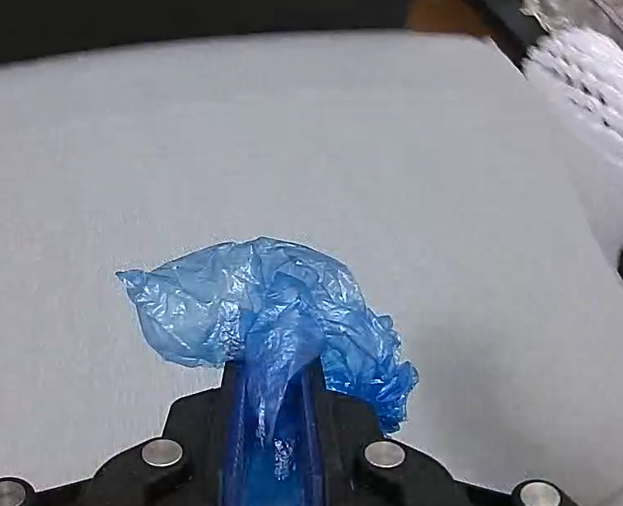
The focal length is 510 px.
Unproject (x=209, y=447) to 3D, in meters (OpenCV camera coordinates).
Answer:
(-0.017, 0.034, 0.083)

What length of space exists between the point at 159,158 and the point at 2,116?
15.1 centimetres

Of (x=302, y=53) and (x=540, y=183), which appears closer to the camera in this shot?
(x=540, y=183)

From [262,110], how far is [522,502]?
367 millimetres

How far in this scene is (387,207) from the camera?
0.357 metres

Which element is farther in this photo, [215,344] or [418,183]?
[418,183]

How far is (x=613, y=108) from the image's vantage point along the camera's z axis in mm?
130

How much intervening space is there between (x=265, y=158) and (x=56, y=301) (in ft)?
0.587

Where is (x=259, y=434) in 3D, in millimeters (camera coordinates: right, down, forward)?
(-11, 39, 104)

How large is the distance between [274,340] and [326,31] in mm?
427

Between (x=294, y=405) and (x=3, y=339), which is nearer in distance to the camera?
(x=294, y=405)

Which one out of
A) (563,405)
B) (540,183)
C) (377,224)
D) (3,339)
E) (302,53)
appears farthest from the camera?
(302,53)

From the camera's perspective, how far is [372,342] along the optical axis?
12.0 cm

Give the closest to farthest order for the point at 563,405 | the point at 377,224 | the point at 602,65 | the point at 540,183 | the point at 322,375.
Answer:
the point at 322,375
the point at 602,65
the point at 563,405
the point at 377,224
the point at 540,183

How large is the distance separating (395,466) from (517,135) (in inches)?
16.29

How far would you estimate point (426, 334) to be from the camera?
30.7 centimetres

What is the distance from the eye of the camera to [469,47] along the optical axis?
497 millimetres

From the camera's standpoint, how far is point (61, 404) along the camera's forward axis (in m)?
0.248

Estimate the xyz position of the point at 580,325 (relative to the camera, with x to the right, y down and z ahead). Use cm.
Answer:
(19.3, 5.3, 32.6)

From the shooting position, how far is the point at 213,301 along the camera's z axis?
11.1 cm

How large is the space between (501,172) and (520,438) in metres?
0.217

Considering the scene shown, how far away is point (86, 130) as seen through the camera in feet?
1.170

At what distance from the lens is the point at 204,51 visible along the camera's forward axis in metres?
0.424
